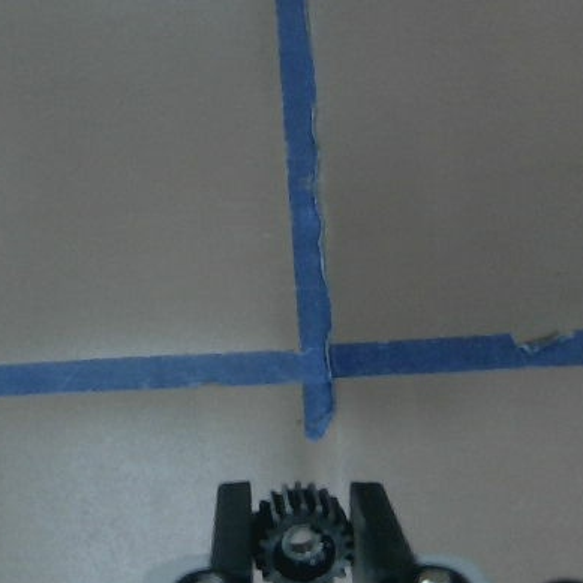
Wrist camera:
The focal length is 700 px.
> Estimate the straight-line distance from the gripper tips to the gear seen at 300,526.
The distance from the fingertips to the gear seen at 300,526 is 0.4 centimeters.
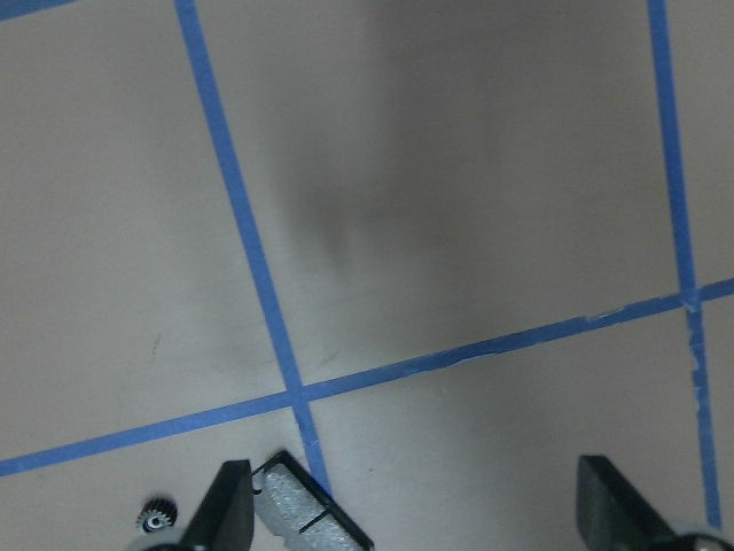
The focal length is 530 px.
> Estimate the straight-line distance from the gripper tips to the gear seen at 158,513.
The distance from the fingertips to the gear seen at 158,513 is 23.1 centimeters.
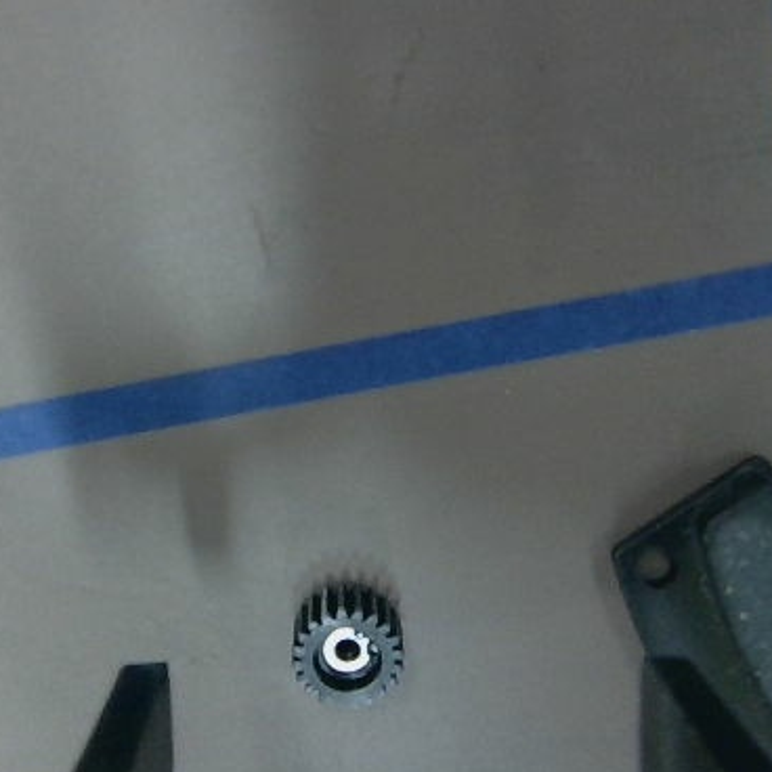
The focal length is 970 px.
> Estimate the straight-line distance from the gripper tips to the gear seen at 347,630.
The distance from the fingertips to the gear seen at 347,630 is 3.0 centimeters.
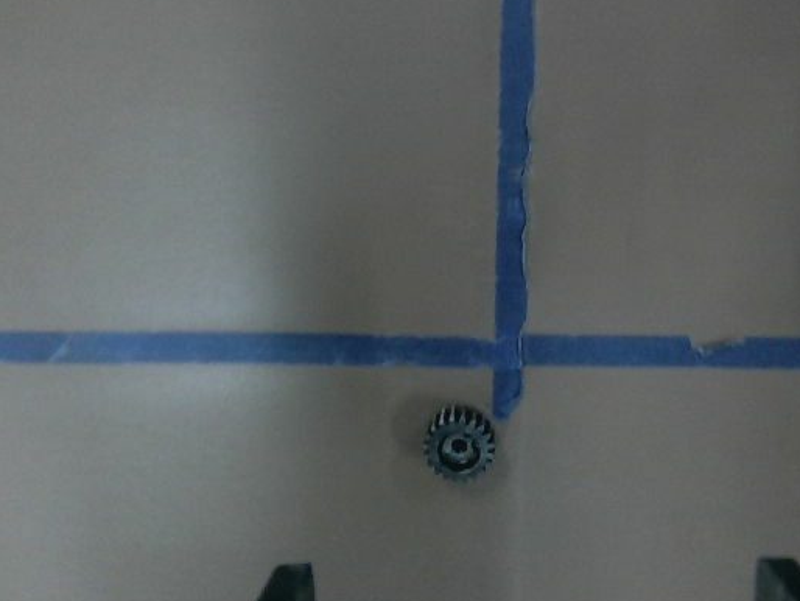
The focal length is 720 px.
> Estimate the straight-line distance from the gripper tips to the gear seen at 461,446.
The distance from the fingertips to the gear seen at 461,446 is 6.6 centimeters.
